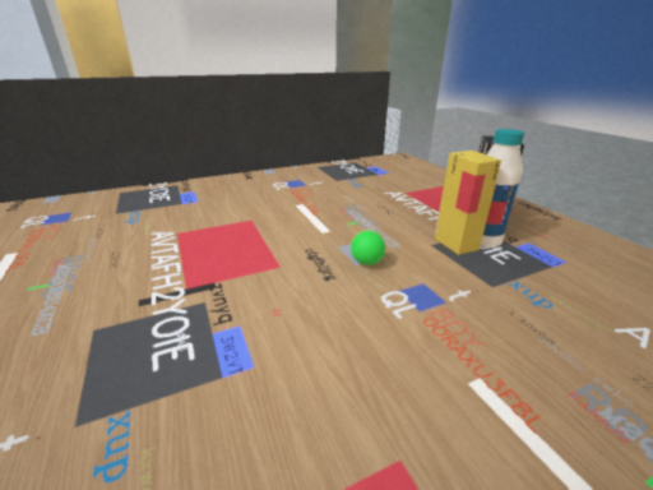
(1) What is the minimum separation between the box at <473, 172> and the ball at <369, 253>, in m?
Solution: 0.09
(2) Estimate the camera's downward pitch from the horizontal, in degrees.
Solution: 29
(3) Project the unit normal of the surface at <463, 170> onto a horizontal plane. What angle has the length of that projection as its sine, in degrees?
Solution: 90
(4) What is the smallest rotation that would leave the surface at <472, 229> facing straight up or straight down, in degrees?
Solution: 90
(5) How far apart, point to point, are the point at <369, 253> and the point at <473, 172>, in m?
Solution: 0.14
